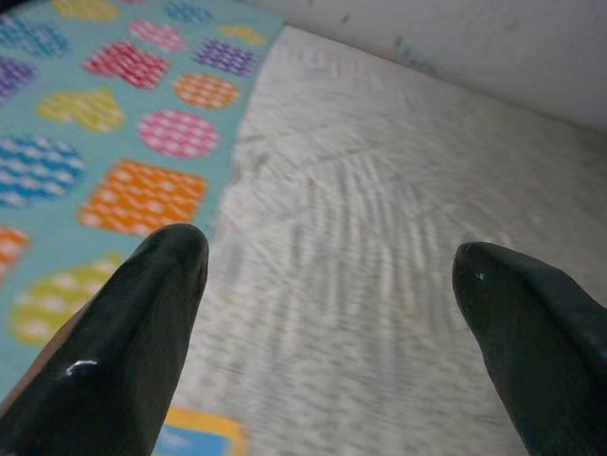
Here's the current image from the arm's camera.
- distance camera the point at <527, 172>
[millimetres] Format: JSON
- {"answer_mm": 948}
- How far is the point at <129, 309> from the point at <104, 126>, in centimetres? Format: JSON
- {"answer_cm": 62}
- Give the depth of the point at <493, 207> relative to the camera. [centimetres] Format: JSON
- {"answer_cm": 78}
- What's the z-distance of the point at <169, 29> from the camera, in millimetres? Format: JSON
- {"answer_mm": 881}
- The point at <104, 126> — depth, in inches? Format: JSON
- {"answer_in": 23}
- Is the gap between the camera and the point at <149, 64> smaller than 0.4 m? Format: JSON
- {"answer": false}
